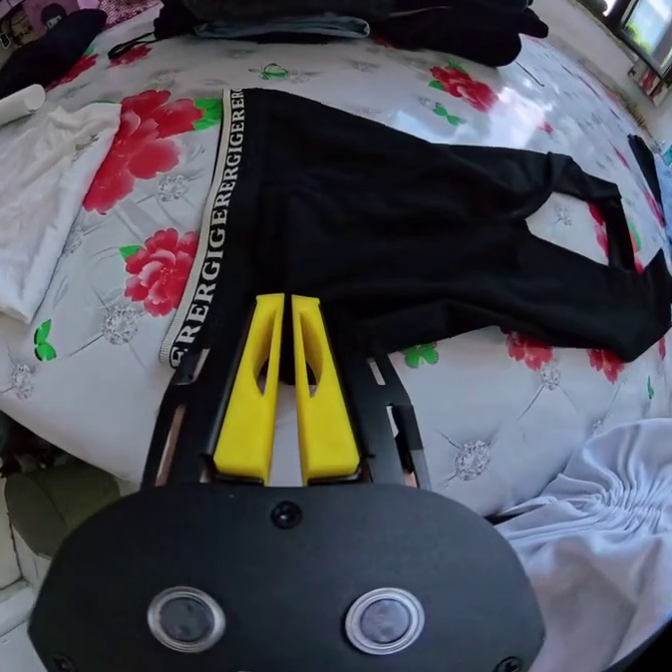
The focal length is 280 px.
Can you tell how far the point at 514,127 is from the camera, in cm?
37.6 centimetres.
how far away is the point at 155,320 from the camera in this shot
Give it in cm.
20.5 centimetres.
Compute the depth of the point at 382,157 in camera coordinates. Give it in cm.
27.0 centimetres.
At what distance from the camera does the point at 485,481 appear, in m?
0.233 metres.
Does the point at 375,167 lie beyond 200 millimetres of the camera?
Yes.
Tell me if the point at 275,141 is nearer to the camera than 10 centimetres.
No.
